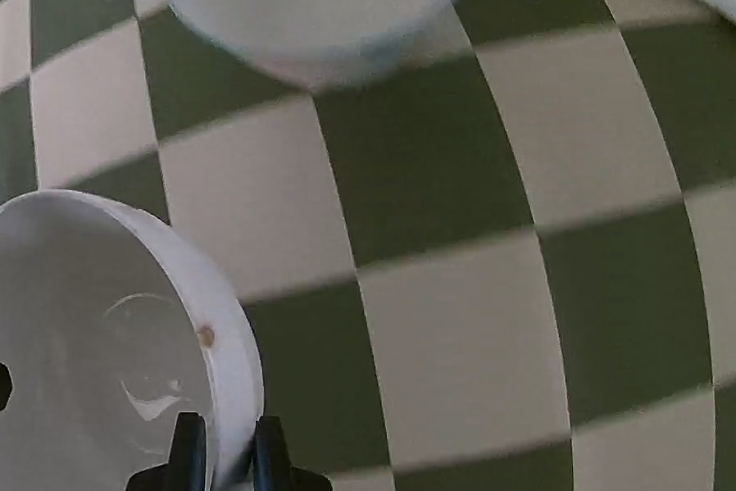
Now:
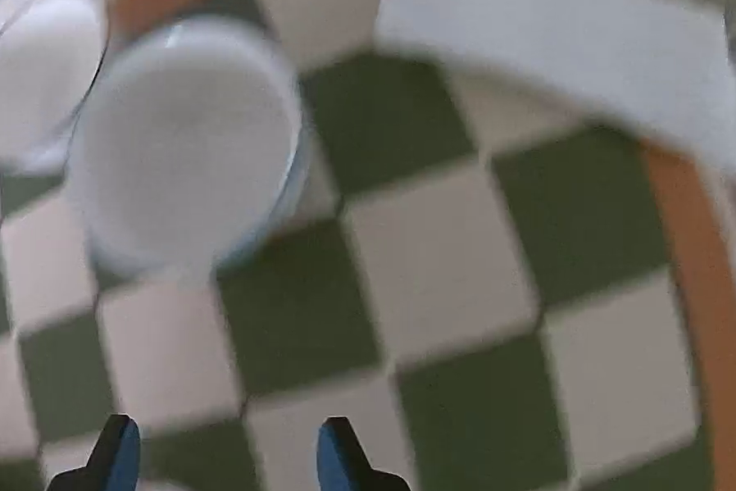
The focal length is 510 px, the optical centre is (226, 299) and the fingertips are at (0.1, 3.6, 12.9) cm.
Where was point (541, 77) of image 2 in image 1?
out of view
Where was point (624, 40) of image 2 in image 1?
out of view
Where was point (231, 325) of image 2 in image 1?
[341, 170]
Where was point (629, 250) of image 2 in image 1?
out of view
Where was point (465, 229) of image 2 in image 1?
[606, 92]
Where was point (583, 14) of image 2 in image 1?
out of view
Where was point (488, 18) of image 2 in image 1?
out of view
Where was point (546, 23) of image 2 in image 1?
out of view
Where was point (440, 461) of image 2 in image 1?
[586, 343]
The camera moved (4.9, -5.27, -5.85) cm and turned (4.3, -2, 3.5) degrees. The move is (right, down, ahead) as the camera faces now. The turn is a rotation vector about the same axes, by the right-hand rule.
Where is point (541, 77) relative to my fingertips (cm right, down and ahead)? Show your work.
Match in image 1: out of view, so can't triangulate
Depth: about 19.0 cm
Right of the camera: about 14.9 cm
Down from the camera: about -10.5 cm
From the fingertips = (right, down, depth) - fingertips = (14.9, -10.5, 19.0) - (0.1, 3.6, 12.9) = (14.8, -14.1, 6.1) cm
Between the fingers? no
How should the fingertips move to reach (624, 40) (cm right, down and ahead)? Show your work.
Match in image 1: out of view, so can't triangulate
Depth: about 15.9 cm
Right of the camera: about 18.6 cm
Down from the camera: about -12.1 cm
From the fingertips = (right, down, depth) - fingertips = (18.6, -12.1, 15.9) - (0.1, 3.6, 12.9) = (18.5, -15.7, 3.0) cm
Between the fingers? no
